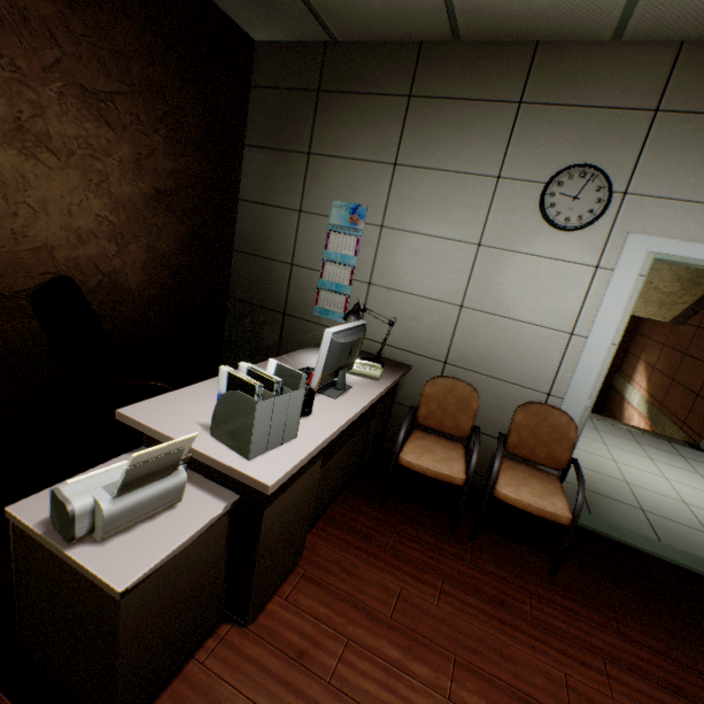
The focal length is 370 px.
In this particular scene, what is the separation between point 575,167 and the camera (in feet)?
8.13

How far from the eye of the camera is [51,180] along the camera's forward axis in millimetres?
2204

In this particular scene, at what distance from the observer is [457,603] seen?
2.02 metres

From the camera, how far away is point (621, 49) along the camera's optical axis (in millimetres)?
2331

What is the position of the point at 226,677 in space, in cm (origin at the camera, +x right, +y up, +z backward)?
(-51, -131, -148)

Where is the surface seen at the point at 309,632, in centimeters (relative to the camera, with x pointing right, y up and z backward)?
(-20, -131, -171)

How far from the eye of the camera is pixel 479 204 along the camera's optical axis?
2.80 m

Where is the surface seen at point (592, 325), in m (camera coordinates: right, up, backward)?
(1.72, 0.19, -2.63)

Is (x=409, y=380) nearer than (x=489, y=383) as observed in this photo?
No

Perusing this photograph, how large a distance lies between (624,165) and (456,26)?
1479 millimetres

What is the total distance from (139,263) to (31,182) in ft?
2.71

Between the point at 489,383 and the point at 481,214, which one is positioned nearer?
the point at 481,214

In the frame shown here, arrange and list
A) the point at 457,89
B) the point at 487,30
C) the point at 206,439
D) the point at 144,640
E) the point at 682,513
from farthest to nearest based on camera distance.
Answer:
1. the point at 682,513
2. the point at 457,89
3. the point at 487,30
4. the point at 206,439
5. the point at 144,640

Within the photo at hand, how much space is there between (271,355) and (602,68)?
3.39 meters

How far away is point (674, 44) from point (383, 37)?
189 centimetres

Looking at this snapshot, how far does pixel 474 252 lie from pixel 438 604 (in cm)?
238

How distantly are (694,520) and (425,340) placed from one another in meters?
2.98

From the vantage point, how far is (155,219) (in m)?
2.89

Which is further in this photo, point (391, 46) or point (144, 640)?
point (391, 46)

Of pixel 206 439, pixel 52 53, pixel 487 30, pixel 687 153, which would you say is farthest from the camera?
pixel 487 30

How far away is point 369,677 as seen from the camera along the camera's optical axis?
1.58 m

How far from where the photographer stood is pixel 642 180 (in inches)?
94.6

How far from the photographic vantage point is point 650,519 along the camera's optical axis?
10.5 feet
